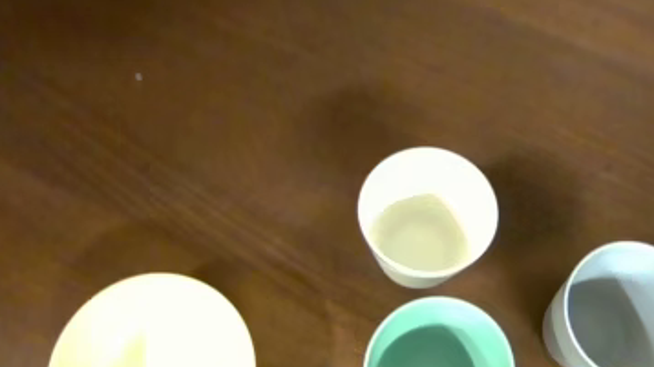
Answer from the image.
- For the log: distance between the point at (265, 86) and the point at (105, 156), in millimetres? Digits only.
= 129
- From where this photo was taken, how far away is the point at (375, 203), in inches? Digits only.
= 14.0
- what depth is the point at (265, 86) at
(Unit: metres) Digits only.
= 0.468
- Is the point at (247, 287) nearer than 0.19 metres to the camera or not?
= No.
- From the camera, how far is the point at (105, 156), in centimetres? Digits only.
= 45.6
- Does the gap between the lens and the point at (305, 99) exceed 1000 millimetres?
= No.
